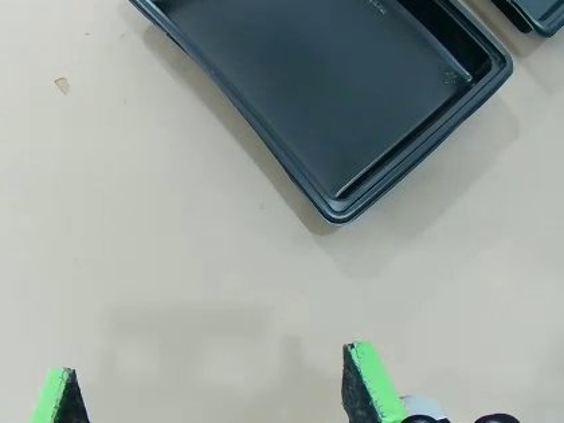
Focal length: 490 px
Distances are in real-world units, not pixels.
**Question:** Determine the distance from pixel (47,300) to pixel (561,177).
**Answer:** About 30.5 cm.

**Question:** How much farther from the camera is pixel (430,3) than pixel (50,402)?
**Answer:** About 14.6 cm.

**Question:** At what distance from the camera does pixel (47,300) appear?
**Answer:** About 23.8 cm.

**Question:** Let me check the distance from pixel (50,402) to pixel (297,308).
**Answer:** About 15.1 cm.

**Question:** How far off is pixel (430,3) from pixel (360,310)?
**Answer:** About 17.6 cm.

